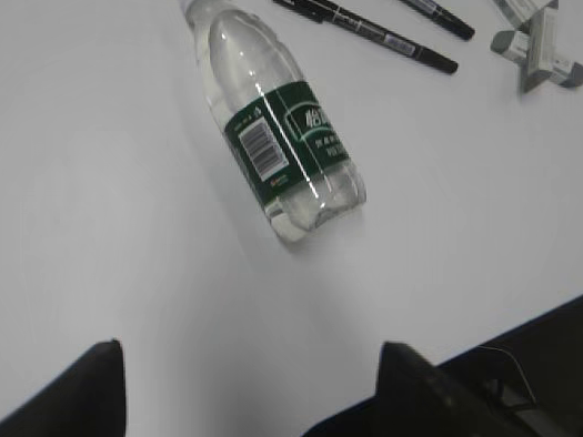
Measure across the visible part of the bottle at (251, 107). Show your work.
Actual size: about 5.6 cm
Endpoints: (218, 125), (303, 79)
Apparent size = sqrt((303 - 218)^2 + (125 - 79)^2) = 97 px
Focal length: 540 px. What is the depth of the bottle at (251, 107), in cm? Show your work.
Depth = focal length * actual size / apparent size = 540 * 5.6 / 97 = 31.2 cm
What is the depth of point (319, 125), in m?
0.31
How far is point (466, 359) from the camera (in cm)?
35.2
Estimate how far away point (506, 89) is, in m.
0.38
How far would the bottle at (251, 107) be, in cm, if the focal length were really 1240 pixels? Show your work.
Depth = focal length * actual size / apparent size = 1240 * 5.6 / 97 = 71.6 cm
